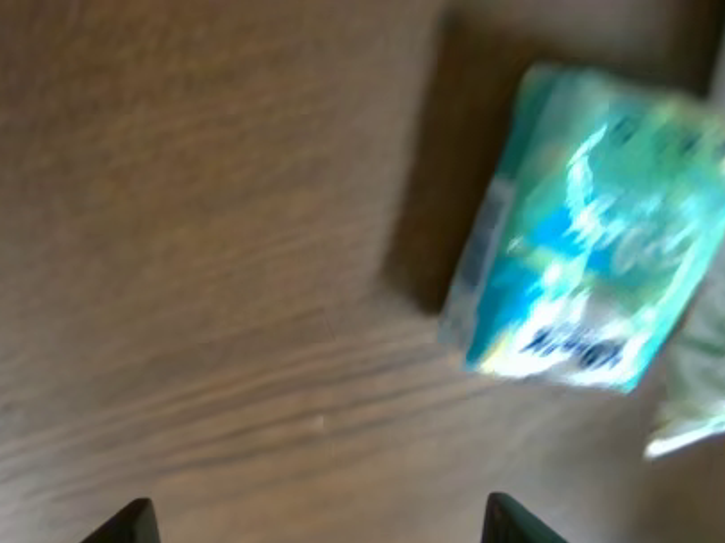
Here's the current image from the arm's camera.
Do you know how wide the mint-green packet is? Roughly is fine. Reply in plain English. I'd say 55 mm.
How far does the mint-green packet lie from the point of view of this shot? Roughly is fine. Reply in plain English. Around 125 mm.
